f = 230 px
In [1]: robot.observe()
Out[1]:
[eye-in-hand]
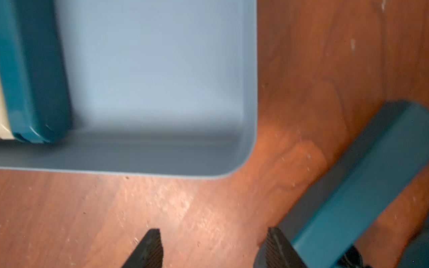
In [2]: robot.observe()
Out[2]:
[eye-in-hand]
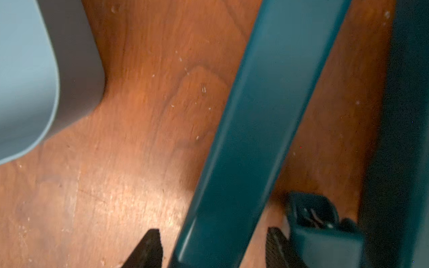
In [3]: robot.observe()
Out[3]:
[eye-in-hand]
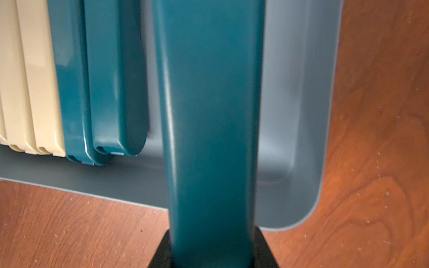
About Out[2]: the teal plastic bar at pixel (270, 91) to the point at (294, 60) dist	1.3 cm.
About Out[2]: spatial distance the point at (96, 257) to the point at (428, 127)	16.8 cm.
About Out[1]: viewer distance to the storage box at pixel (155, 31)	16.5 cm.
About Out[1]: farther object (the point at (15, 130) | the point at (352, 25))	The point at (15, 130).
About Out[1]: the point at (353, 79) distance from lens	14.9 cm.
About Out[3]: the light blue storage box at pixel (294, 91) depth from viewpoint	15.7 cm.
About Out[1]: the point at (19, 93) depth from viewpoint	15.8 cm.
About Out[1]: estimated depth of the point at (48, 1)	17.0 cm.
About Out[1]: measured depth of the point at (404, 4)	13.5 cm.
